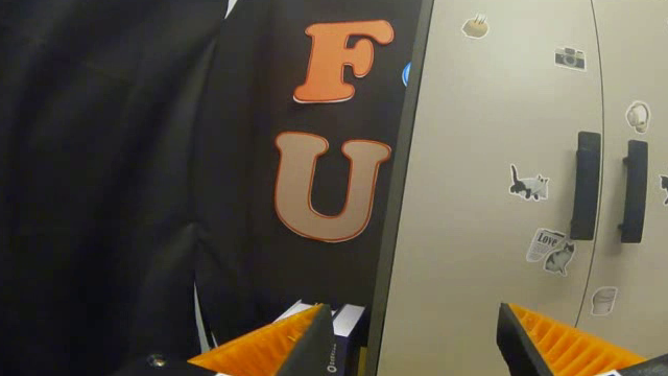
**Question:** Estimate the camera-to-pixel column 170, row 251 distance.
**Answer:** From the viewpoint of this photo, pixel column 170, row 251 is 82 cm away.

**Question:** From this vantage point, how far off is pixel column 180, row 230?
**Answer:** Along the camera's viewing axis, pixel column 180, row 230 is 86 cm out.

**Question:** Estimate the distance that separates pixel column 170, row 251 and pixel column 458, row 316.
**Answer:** Pixel column 170, row 251 and pixel column 458, row 316 are 74 cm apart.

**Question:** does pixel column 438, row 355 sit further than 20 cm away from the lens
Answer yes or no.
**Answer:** Yes.

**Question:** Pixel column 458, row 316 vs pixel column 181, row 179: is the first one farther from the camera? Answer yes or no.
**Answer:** No.

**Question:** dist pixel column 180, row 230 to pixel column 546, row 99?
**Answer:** From pixel column 180, row 230 to pixel column 546, row 99 it is 91 cm.

